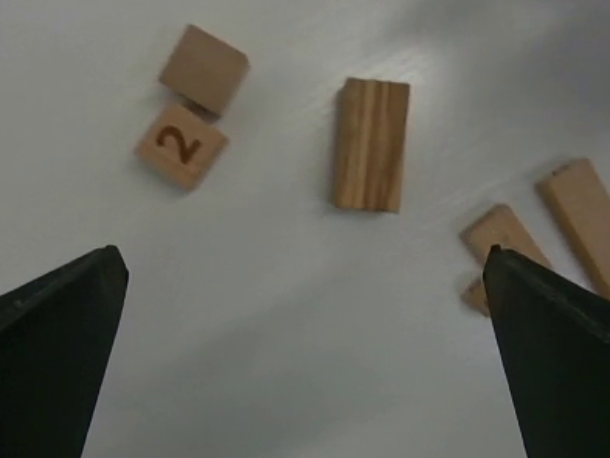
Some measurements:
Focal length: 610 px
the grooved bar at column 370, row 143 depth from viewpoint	0.274 m
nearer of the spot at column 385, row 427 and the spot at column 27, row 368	the spot at column 27, row 368
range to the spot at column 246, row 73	0.297 m
